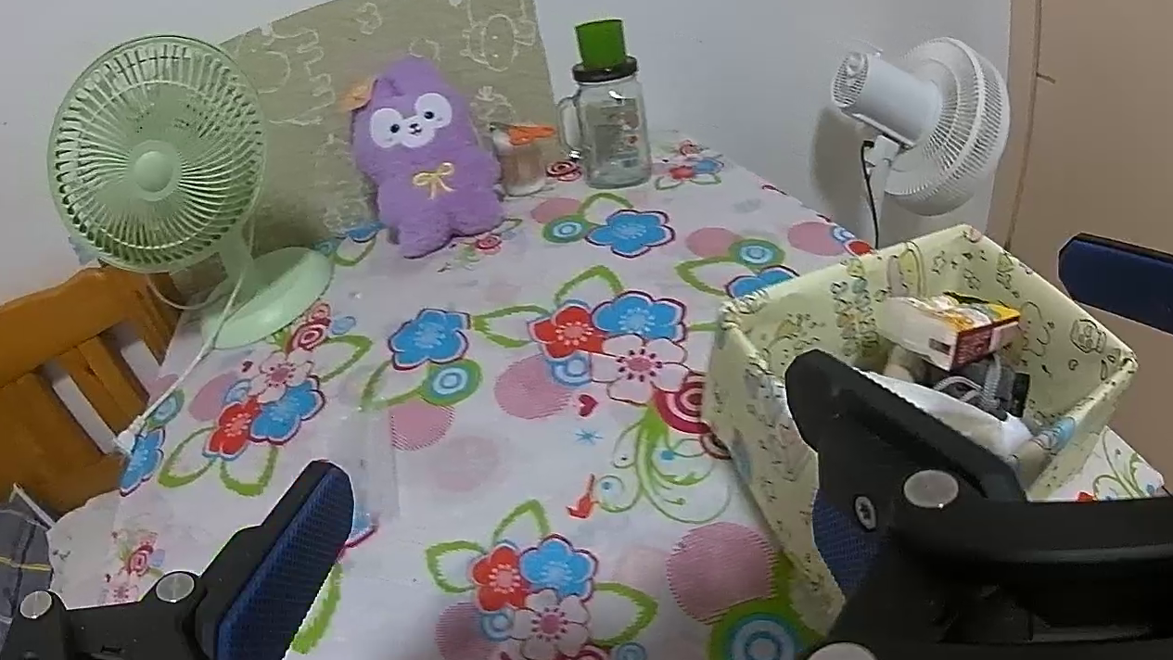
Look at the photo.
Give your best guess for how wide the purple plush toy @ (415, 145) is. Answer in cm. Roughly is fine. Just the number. 13
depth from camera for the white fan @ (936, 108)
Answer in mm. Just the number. 692
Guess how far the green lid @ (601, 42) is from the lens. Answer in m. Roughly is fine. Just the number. 0.56
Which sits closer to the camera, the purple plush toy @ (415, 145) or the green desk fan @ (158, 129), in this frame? green desk fan
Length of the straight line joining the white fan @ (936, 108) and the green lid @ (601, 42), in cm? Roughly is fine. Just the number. 52
